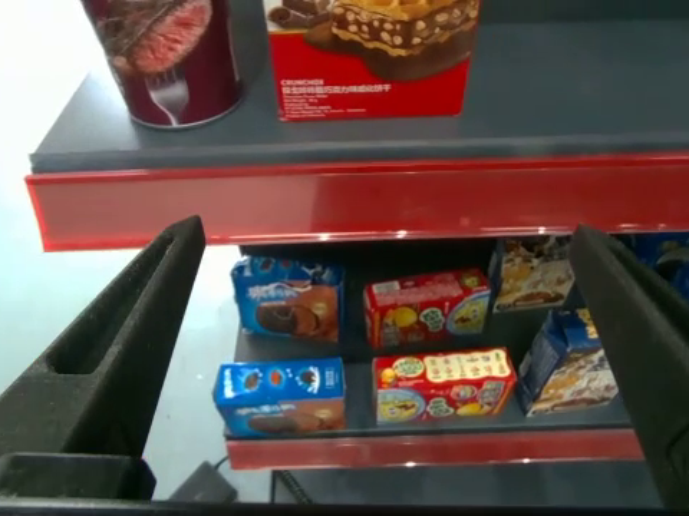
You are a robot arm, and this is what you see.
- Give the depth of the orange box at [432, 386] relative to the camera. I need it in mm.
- 495 millimeters
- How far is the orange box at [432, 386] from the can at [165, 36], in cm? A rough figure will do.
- 40 centimeters
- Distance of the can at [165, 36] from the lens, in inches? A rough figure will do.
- 8 inches
